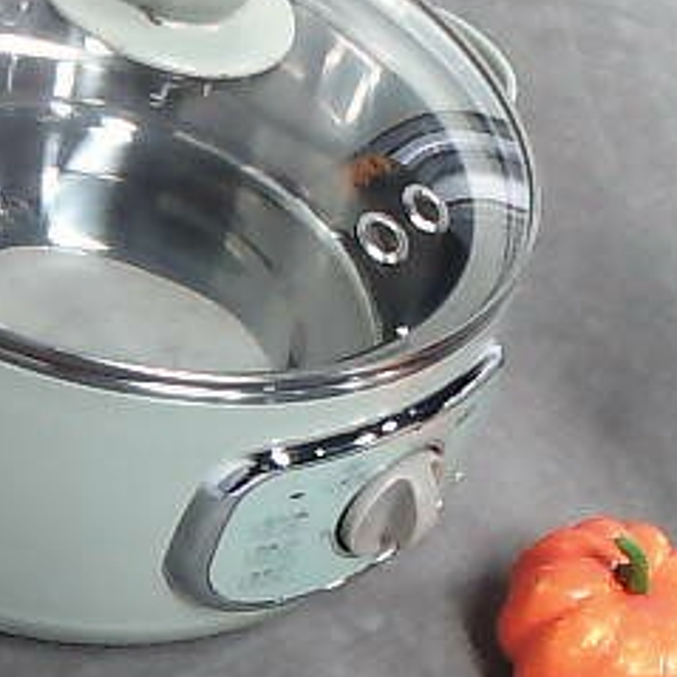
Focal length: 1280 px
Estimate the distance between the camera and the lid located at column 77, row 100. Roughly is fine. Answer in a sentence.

The lid located at column 77, row 100 sits 46 centimetres from the camera.

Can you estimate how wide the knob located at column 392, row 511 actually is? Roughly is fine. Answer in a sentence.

The true width of the knob located at column 392, row 511 is 4 centimetres.

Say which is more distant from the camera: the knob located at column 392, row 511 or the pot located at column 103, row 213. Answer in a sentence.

In terms of distance to the camera, between the knob located at column 392, row 511 and the pot located at column 103, row 213 the larger belongs to the pot.

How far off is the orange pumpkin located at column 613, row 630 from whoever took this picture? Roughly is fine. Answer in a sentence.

From the lens, the orange pumpkin located at column 613, row 630 is about 43 centimetres away.

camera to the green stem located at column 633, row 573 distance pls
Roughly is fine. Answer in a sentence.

The camera is separated from the green stem located at column 633, row 573 by 44 centimetres.

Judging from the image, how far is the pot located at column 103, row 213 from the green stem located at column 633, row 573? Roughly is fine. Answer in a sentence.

The distance separating the pot located at column 103, row 213 and the green stem located at column 633, row 573 is roughly 25 centimetres.

